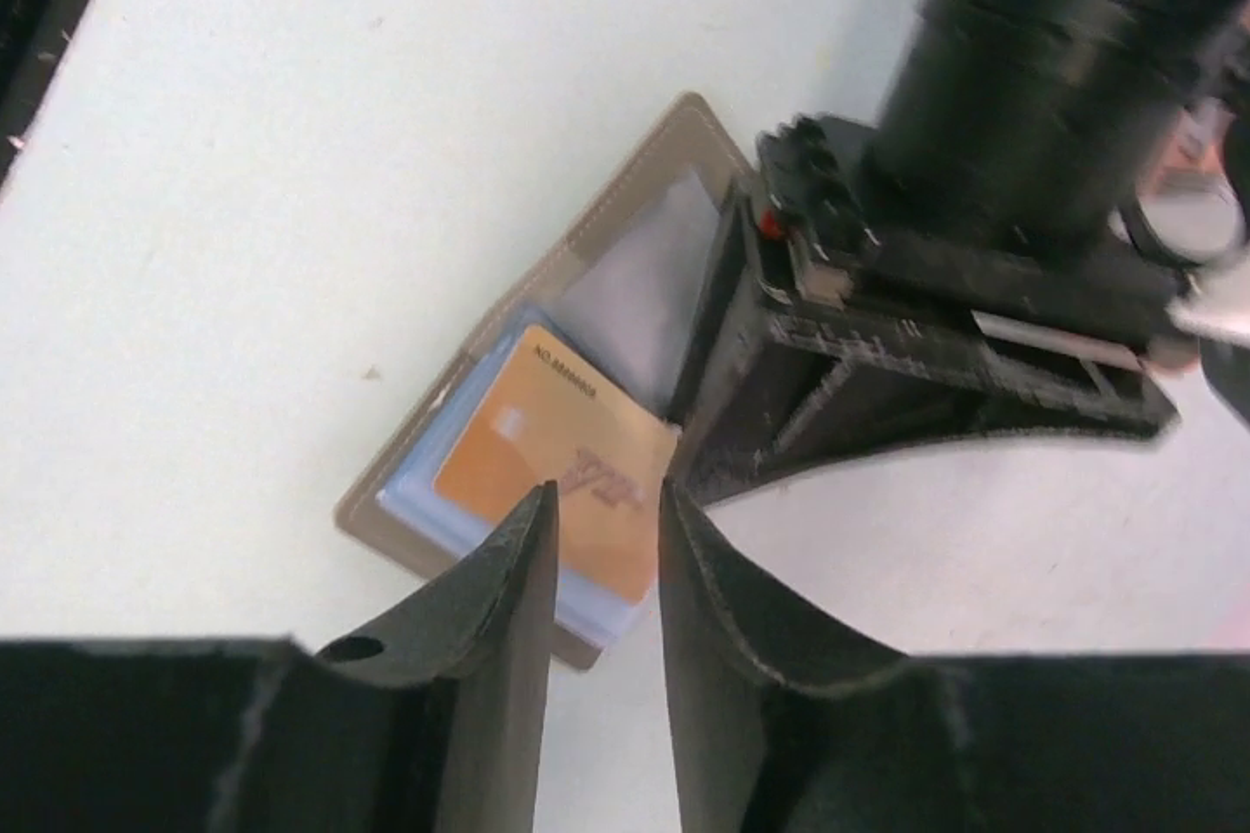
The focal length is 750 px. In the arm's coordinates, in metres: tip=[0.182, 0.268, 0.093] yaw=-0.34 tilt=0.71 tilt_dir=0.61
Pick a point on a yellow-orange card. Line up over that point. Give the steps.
Yellow-orange card: at (559, 429)
Going straight down, the gripper lands at: (497, 406)
Gap right in the image: about 0.018 m
Gap up in the image: about -0.009 m
Image right, in the arm's axes = (cos(yaw), sin(yaw)) = (cos(-0.34), sin(-0.34)) = (0.943, -0.333)
Image up, in the arm's axes = (-sin(yaw), cos(yaw)) = (0.333, 0.943)
Move = gap right * image right + gap up * image up = 0.018 * (0.943, -0.333) + (-0.009) * (0.333, 0.943) = (0.014, -0.014) m
Target = tip + move = (0.182, 0.268) + (0.014, -0.014) = (0.196, 0.254) m
Length of the move = sqrt(0.014^2 + (-0.014)^2) = 0.01980 m
Lined up to begin with (within 0.02 m)? 0.01980 < 0.02, so yes
